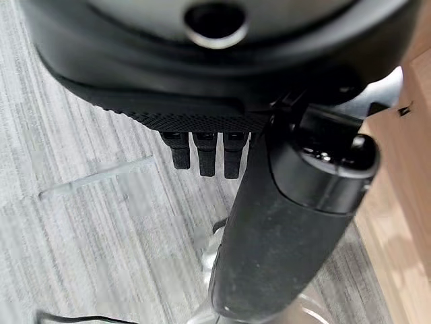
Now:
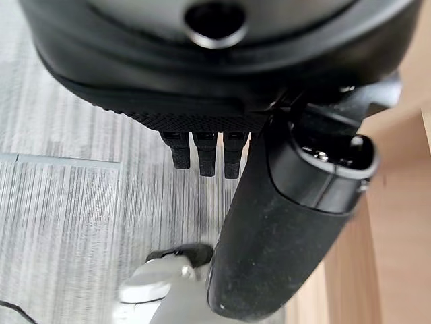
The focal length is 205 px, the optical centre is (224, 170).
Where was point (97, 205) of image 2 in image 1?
[152, 199]
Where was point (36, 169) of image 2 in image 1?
[89, 189]
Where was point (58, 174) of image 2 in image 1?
[108, 186]
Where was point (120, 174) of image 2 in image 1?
[158, 165]
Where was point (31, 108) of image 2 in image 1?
[58, 138]
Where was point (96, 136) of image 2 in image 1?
[122, 140]
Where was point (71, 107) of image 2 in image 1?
[89, 121]
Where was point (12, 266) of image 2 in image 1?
[110, 272]
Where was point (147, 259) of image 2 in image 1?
[214, 230]
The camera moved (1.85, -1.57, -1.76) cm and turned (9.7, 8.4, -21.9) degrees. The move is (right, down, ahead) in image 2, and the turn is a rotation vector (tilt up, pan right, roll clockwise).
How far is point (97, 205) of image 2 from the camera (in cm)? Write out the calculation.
Match in image 1: (152, 199)
Lens distortion: small
Without the rotation = (152, 199) rotated by (-9.7, -8.4, 21.9) degrees = (101, 200)
Parallax in y = 200 - 205 = -5 px, too small to triangulate
Estimated depth ~ 56.7 cm
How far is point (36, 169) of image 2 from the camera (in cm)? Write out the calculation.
Match in image 1: (89, 189)
Lens distortion: small
Without the rotation = (89, 189) rotated by (-9.7, -8.4, 21.9) degrees = (36, 163)
Parallax in y = 163 - 169 = -6 px, too small to triangulate
Estimated depth ~ 54.2 cm
